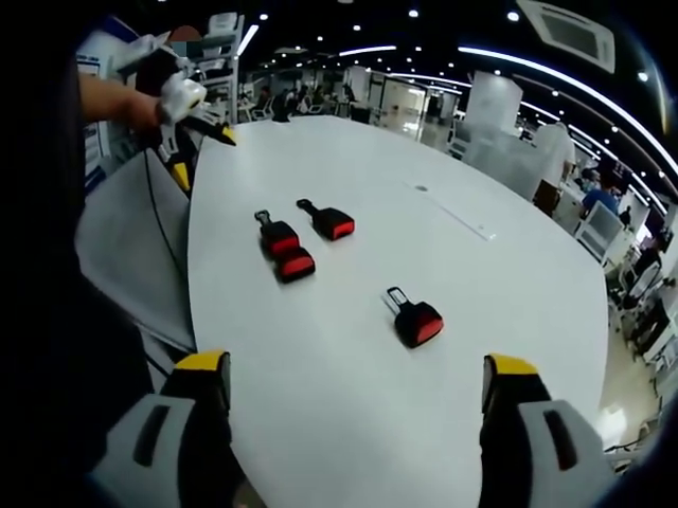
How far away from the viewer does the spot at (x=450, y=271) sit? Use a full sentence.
The distance between the camera and the spot at (x=450, y=271) comes out to 14.2 inches.
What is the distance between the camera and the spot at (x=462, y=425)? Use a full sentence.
In this image, the depth of the spot at (x=462, y=425) is roughly 6.9 inches.
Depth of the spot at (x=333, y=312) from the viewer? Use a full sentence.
The depth of the spot at (x=333, y=312) is 11.2 inches.
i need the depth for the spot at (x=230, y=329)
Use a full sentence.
The distance from the camera to the spot at (x=230, y=329) is 9.6 inches.
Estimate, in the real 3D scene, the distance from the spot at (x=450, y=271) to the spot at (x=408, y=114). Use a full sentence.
The spot at (x=450, y=271) and the spot at (x=408, y=114) are 238.4 inches apart.
